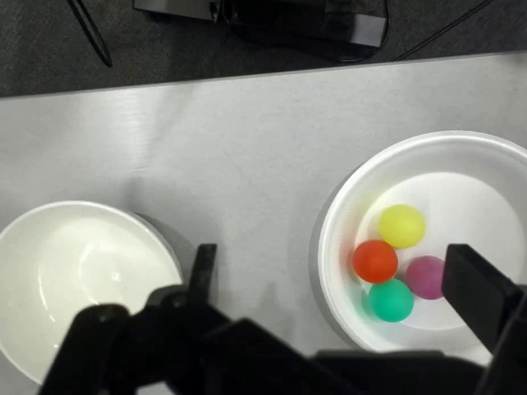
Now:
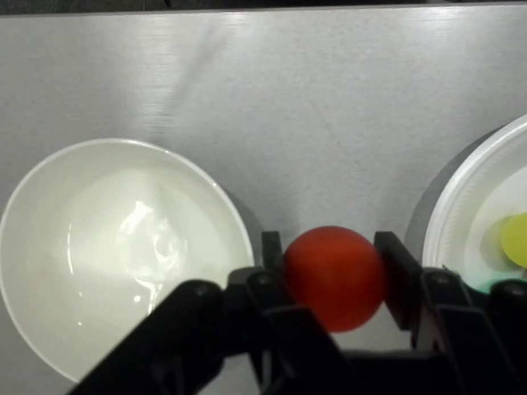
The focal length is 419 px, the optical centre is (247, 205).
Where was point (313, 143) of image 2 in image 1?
[229, 182]
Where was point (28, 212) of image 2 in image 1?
[3, 261]
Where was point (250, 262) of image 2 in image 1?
[177, 280]
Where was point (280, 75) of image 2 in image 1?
[197, 132]
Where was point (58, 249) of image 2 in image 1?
[31, 286]
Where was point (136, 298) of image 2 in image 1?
hidden
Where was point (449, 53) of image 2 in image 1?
[324, 106]
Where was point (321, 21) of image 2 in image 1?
[224, 88]
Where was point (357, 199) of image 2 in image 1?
[268, 223]
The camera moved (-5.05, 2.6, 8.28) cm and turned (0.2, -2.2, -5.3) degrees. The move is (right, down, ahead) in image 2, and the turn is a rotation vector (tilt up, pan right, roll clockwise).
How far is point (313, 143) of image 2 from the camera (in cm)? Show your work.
In image 1: (229, 182)
Lens distortion: small
With the camera's turn undone = (229, 182) rotated by (-0.2, 2.2, 5.3) degrees = (247, 183)
Disparity in x = 247 − 313 = -66 px
Pixels from centre = 247 − 247 = 0 px
Depth = (focal length × move right − pixels from centre × move ahead) / disparity = (419 × (-5.05) − 0 × 8.28) / (-66) = (-2115.95 − 0) / (-66) = -2115.95 / (-66) = 32.1 cm
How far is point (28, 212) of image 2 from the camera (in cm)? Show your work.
In image 1: (3, 261)
Lens distortion: small
With the camera's turn undone = (3, 261) rotated by (-0.2, 2.2, 5.3) degrees = (20, 240)
Disparity in y = 240 − 212 = 28 px
Pixels from centre = 240 − 205 = 35 px
Depth = (focal length × move down − pixels from centre × move ahead) / disparity = (419 × 2.6 − 35 × 8.28) / 28 = (1089.4 − 289.8) / 28 = 799.6 / 28 = 28.6 cm
